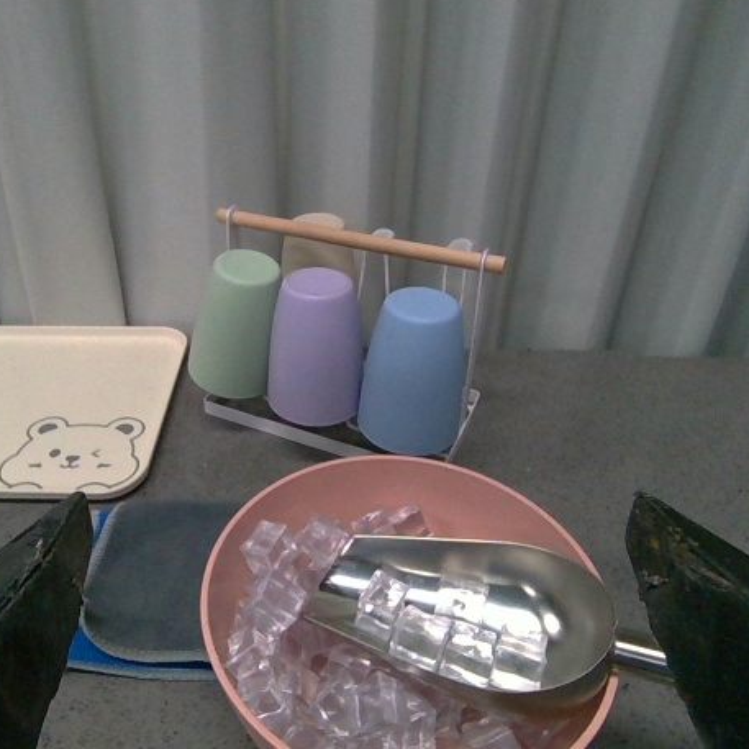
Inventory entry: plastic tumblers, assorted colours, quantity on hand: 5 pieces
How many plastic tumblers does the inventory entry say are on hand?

The entry lists 5 pieces on hand.

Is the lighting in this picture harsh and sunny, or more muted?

Fairly muted and cool

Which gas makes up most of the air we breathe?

Nitrogen

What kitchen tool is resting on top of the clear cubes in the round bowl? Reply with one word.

Scoop

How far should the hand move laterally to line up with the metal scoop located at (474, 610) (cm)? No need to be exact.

Right by 8 centimetres

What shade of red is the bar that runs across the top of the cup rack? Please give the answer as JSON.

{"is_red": false, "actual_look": "light brown, wood-like"}

